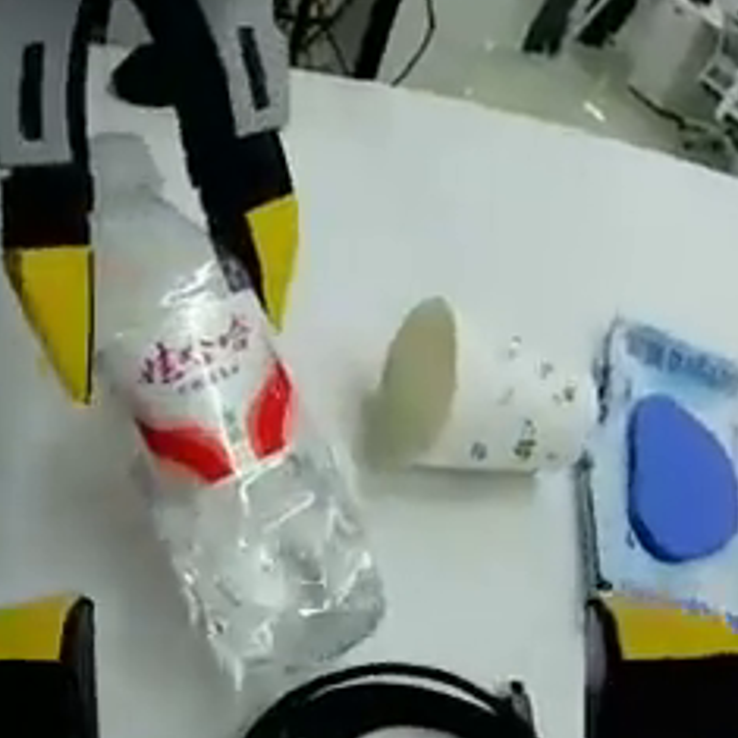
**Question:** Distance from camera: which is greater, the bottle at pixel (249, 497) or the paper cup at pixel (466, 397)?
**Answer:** the paper cup

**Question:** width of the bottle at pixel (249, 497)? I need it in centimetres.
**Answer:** 4.7cm

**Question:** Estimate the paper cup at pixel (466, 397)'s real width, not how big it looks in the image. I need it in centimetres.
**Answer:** 5.8cm

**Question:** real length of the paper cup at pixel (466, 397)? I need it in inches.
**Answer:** 3.9in

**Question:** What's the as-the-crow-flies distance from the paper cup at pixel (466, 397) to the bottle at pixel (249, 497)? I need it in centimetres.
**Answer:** 12.0cm

